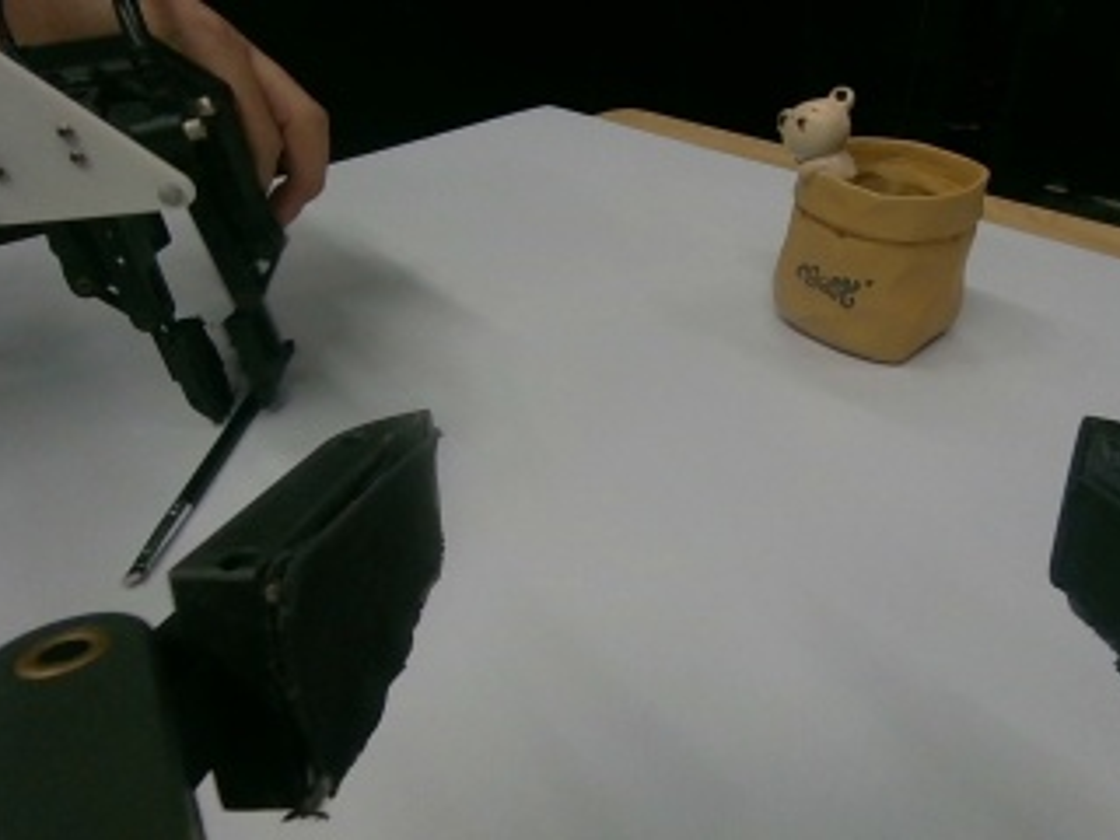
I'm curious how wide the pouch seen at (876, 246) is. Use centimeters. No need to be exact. It measures about 7 centimeters.
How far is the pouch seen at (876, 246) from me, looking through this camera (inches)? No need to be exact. It's about 12 inches away.
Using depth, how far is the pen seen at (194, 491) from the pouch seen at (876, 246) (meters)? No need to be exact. Best guess: 0.28 meters.
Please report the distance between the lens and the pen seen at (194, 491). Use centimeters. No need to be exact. It's roughly 28 centimeters from the lens.
